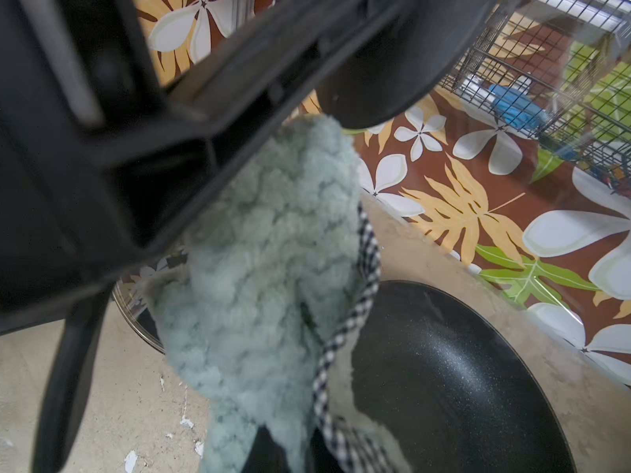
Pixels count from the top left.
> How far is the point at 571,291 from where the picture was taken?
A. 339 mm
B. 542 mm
B
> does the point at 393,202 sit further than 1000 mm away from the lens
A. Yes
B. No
B
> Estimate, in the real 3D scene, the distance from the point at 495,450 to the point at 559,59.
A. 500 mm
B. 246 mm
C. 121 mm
A
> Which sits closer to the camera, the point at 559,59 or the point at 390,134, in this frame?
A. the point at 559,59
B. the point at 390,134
A
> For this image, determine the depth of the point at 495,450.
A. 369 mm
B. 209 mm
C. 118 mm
A
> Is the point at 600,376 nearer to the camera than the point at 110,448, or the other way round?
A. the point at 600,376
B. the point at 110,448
B
